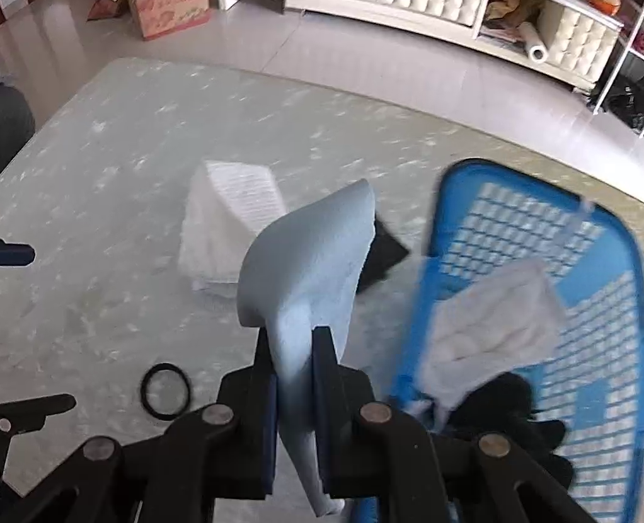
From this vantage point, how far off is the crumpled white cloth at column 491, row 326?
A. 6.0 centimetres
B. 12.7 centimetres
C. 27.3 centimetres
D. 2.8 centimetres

C.

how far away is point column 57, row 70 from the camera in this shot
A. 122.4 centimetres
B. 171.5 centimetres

A.

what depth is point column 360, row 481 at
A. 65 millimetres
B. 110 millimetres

A.

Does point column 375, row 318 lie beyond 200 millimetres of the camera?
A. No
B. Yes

B.

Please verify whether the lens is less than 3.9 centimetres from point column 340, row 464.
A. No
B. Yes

A.

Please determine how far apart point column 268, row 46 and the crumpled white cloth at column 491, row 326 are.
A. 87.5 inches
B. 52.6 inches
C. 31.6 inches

B.

